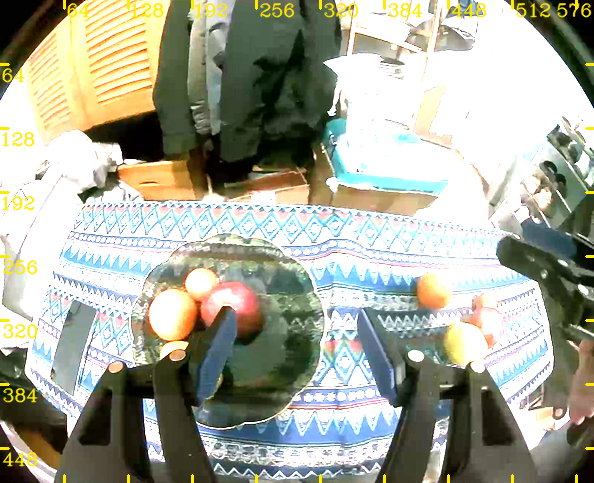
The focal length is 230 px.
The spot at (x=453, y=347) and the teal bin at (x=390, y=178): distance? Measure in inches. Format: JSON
{"result_in": 16.1}
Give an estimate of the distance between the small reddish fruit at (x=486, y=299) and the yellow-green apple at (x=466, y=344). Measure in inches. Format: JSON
{"result_in": 5.2}
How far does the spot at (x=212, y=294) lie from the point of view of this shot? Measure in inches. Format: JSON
{"result_in": 9.5}
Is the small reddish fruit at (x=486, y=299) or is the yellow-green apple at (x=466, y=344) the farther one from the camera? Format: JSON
{"result": "small reddish fruit"}
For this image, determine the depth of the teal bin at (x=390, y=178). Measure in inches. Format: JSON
{"result_in": 19.9}
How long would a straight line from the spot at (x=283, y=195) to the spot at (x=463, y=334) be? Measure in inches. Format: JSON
{"result_in": 24.6}
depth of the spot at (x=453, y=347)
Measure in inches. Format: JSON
{"result_in": 9.5}
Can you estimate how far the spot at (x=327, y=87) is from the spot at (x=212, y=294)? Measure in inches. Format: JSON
{"result_in": 20.5}
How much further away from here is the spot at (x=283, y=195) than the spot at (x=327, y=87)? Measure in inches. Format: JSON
{"result_in": 10.7}
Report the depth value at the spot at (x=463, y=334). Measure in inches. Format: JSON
{"result_in": 9.3}
